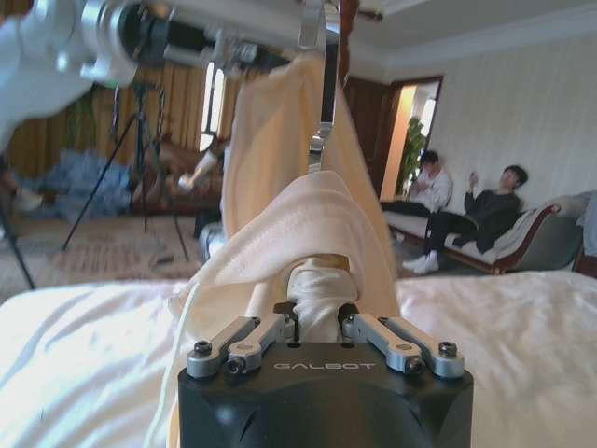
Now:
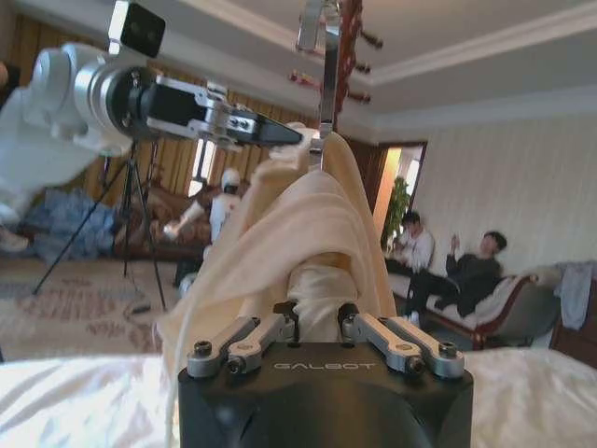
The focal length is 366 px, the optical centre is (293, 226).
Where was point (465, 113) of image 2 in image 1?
[485, 40]
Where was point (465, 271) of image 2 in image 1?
[483, 207]
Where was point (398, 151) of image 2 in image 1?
[413, 89]
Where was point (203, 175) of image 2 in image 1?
[213, 128]
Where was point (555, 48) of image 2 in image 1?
out of view
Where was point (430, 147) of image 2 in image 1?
[446, 83]
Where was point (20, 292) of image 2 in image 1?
[50, 249]
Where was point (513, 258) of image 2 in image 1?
[534, 191]
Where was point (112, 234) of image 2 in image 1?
[129, 191]
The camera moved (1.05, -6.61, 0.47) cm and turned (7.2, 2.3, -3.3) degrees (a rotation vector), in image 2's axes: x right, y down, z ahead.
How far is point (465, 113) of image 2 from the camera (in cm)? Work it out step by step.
Match in image 1: (485, 40)
Lens distortion: small
With the camera's turn undone = (485, 40) rotated by (-7.2, -2.3, 3.3) degrees = (466, 108)
Shift in y = 108 - 113 = -5 px, too small to triangulate
Depth: about 421.2 cm
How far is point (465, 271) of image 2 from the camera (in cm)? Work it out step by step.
Match in image 1: (483, 207)
Lens distortion: small
With the camera's turn undone = (483, 207) rotated by (-7.2, -2.3, 3.3) degrees = (465, 263)
Shift in y = 263 - 271 = -8 px, too small to triangulate
Depth: about 365.6 cm
